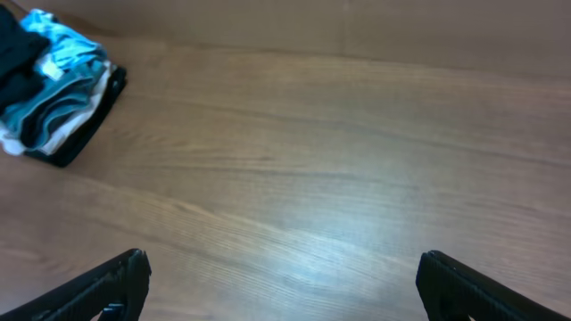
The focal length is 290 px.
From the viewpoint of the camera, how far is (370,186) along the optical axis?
0.497 meters

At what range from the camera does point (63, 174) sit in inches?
24.28

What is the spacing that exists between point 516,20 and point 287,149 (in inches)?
16.22

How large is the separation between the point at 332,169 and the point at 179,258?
0.310 meters

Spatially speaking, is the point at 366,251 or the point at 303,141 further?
the point at 303,141

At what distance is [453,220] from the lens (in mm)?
454

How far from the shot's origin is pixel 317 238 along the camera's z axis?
1.572ft

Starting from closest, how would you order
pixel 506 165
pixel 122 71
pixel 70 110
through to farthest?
pixel 506 165 < pixel 70 110 < pixel 122 71

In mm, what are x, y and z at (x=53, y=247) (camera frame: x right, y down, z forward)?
(-444, 171, 554)

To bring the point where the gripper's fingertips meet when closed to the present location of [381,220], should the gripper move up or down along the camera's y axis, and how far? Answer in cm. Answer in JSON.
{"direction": "down", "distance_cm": 6.6}

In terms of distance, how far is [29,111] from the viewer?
1.742 feet

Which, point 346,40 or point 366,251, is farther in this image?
point 346,40

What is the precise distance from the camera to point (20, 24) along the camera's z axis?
60.5 cm

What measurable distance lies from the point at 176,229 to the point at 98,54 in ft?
1.358

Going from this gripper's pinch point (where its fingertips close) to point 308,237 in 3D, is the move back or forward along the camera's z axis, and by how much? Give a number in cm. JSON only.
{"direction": "forward", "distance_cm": 38.8}

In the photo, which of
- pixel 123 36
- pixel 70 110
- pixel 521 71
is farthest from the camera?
pixel 123 36

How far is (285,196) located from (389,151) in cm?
20.1

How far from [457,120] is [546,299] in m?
0.292

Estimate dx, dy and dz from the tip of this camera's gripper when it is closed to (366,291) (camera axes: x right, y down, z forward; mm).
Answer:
(127, 166, 343)

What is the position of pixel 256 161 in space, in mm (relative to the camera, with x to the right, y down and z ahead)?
(-50, 5, 551)

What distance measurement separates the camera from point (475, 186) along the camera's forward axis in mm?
468

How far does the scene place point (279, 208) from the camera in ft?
1.671

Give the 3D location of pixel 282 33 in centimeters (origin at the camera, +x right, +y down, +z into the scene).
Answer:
(-0.1, -25.9, 59.3)

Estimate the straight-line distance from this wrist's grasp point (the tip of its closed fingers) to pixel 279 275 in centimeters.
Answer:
40.2

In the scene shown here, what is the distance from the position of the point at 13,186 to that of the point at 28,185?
0.130 feet

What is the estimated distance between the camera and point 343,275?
1.479 feet

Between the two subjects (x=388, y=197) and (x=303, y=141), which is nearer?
(x=388, y=197)
